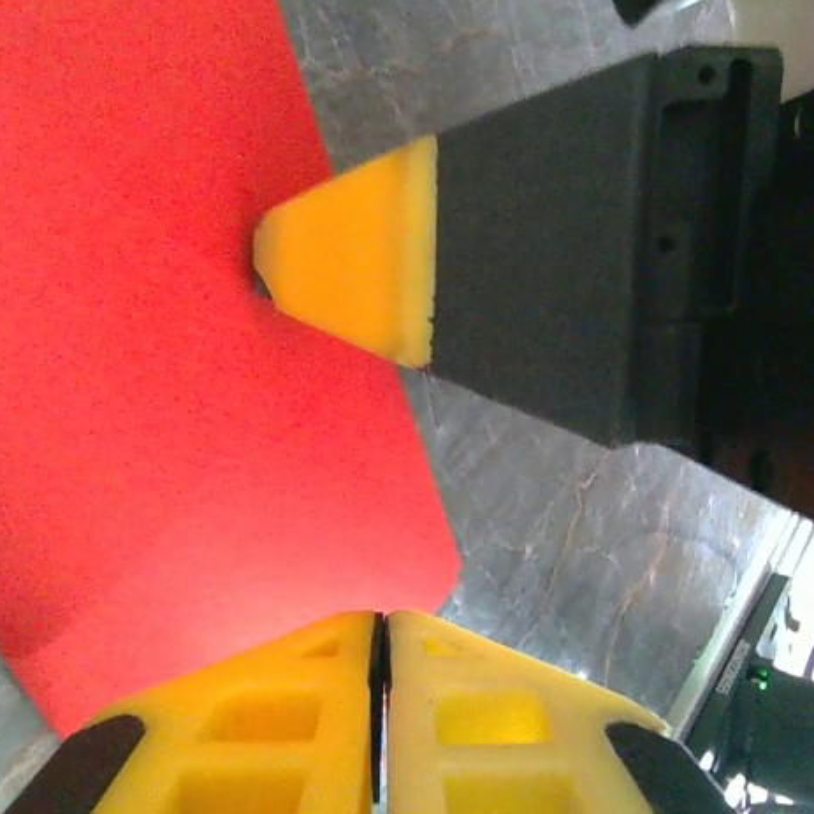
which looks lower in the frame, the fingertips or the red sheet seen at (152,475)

The fingertips.

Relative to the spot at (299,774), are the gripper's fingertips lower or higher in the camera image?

Higher.

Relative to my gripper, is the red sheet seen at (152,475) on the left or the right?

Left.

